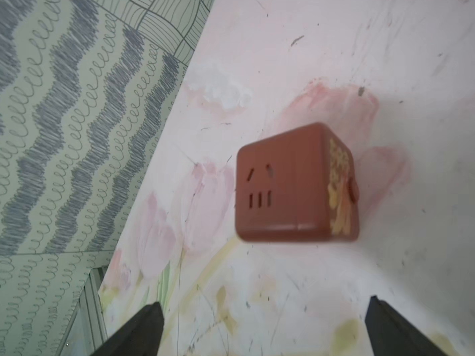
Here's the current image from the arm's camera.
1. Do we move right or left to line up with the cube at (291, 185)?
Looks like right.
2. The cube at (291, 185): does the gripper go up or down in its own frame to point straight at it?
It's up in the gripper's frame.
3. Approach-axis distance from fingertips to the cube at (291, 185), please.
Close to 3.9 cm.
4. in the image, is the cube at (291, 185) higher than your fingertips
Yes.
